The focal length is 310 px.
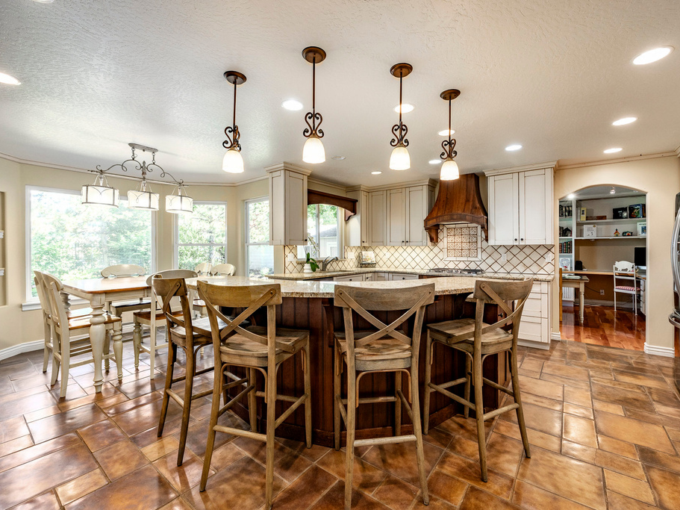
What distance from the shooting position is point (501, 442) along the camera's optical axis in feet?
6.54

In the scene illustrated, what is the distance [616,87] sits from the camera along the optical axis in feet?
7.07

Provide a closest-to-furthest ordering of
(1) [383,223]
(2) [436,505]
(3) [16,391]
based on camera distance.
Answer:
(2) [436,505]
(3) [16,391]
(1) [383,223]

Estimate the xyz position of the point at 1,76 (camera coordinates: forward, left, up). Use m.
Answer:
(2.12, 2.23, 1.18)

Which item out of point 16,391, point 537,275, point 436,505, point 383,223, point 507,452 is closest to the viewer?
point 436,505

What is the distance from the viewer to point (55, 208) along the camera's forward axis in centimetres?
439

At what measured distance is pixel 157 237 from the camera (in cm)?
517

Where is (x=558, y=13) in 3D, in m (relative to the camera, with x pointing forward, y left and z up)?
(1.49, -1.07, 1.18)

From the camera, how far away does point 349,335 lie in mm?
1484

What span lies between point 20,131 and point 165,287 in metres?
2.72

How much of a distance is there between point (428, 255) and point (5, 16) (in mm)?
5170

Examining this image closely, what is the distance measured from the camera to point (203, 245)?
5.48 m

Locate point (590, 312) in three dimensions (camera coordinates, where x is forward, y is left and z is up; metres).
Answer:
(6.23, -5.11, -1.17)

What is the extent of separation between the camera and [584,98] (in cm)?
232

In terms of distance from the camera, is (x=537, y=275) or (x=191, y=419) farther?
(x=537, y=275)

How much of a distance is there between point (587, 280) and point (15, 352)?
28.4 feet

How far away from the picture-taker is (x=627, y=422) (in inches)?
86.7

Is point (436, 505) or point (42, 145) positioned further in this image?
point (42, 145)

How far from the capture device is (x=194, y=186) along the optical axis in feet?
17.8

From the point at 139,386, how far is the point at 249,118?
8.69ft

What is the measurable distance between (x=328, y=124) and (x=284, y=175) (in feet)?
4.90

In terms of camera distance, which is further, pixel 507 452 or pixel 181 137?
pixel 181 137

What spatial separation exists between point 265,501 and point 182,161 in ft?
13.1
